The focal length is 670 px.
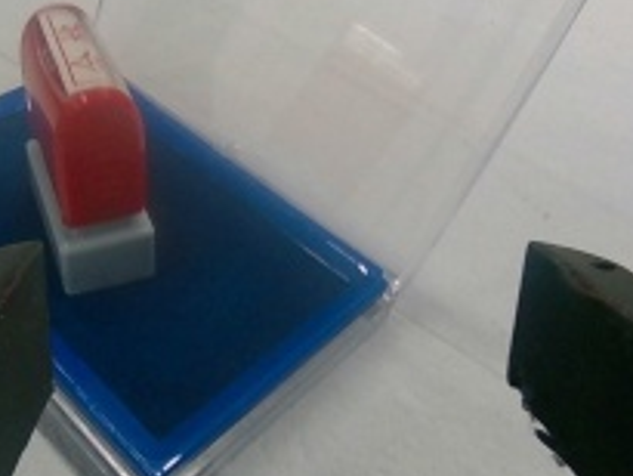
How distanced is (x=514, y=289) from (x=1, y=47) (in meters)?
0.207

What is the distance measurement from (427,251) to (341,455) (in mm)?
68

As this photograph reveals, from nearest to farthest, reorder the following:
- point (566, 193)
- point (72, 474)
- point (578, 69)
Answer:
point (72, 474)
point (566, 193)
point (578, 69)

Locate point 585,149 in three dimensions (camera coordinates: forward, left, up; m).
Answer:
(0.268, -0.099, 0.033)

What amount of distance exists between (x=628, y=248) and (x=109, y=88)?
17.6 cm

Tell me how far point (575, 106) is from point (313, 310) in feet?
0.560

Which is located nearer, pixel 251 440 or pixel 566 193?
pixel 251 440

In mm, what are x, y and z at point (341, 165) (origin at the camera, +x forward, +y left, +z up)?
(203, -7, 22)

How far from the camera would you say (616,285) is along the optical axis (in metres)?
0.090

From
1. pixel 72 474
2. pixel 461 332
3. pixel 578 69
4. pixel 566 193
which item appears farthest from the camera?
pixel 578 69

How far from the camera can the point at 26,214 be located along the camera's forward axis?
0.576ft

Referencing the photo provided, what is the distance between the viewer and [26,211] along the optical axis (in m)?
0.176

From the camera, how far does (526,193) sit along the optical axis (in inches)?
9.58

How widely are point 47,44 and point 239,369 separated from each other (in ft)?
0.285

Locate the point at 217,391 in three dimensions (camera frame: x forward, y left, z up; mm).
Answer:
(151, 23, -35)

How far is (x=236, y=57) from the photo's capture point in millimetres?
210

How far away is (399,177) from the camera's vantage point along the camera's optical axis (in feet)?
0.643

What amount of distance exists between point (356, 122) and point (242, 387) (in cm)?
8.5

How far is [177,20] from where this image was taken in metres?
0.215

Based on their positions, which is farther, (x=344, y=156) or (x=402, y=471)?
(x=344, y=156)

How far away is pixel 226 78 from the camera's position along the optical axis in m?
0.213

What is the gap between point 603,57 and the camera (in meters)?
0.319

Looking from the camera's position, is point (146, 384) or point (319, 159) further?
point (319, 159)
